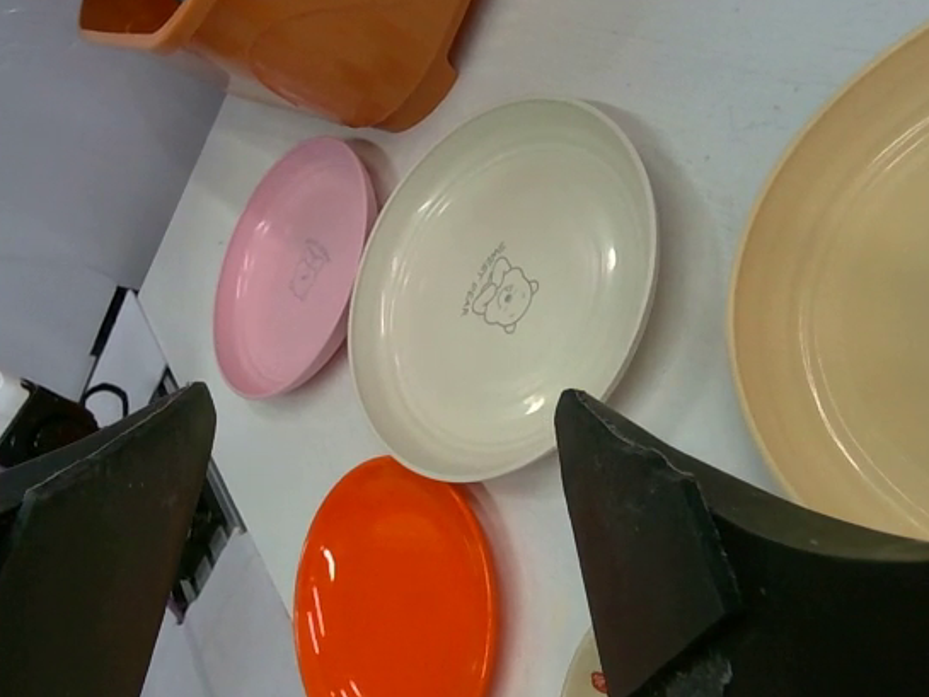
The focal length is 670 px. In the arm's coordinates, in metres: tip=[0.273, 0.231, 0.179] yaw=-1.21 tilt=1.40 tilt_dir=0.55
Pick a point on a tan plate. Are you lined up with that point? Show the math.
Tan plate: at (844, 280)
Spot straight below the gripper: (700, 495)
Gap right in the picture ≈ 0.065 m
Gap up in the picture ≈ 0.064 m
Picture right, in the arm's axes = (cos(yaw), sin(yaw)) = (cos(-1.21), sin(-1.21)) = (0.353, -0.936)
Picture up, in the arm's axes = (-sin(yaw), cos(yaw)) = (0.936, 0.353)
Move = gap right × picture right + gap up × picture up = 0.065 × (0.353, -0.936) + 0.064 × (0.936, 0.353) = (0.083, -0.038) m
New position = tip + move = (0.273, 0.231) + (0.083, -0.038) = (0.356, 0.193) m
Length of the move = √(0.083² + (-0.038)²) = 0.091 m
Lined up (within 0.02 m)? 0.091 ≥ 0.02, so no
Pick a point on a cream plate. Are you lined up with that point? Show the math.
Cream plate: at (503, 292)
Spot straight below the gripper: (700, 495)
Gap right in the picture ≈ -0.084 m
Gap up in the picture ≈ 0.115 m
Picture right, in the arm's axes = (cos(yaw), sin(yaw)) = (cos(-1.21), sin(-1.21)) = (0.353, -0.936)
Picture up, in the arm's axes = (-sin(yaw), cos(yaw)) = (0.936, 0.353)
Move = gap right × picture right + gap up × picture up = -0.084 × (0.353, -0.936) + 0.115 × (0.936, 0.353) = (0.078, 0.119) m
New position = tip + move = (0.273, 0.231) + (0.078, 0.119) = (0.351, 0.350) m
Length of the move = √(0.078² + 0.119²) = 0.142 m
Lined up (within 0.02 m)? 0.142 ≥ 0.02, so no
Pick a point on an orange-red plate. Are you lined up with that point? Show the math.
Orange-red plate: at (394, 600)
Spot straight below the gripper: (700, 495)
Gap right in the picture ≈ -0.170 m
Gap up in the picture ≈ -0.032 m
Picture right, in the arm's axes = (cos(yaw), sin(yaw)) = (cos(-1.21), sin(-1.21)) = (0.353, -0.936)
Picture up, in the arm's axes = (-sin(yaw), cos(yaw)) = (0.936, 0.353)
Move = gap right × picture right + gap up × picture up = -0.170 × (0.353, -0.936) + (-0.032) × (0.936, 0.353) = (-0.090, 0.148) m
New position = tip + move = (0.273, 0.231) + (-0.090, 0.148) = (0.183, 0.379) m
Length of the move = √((-0.090)² + 0.148²) = 0.173 m
Lined up (within 0.02 m)? 0.173 ≥ 0.02, so no
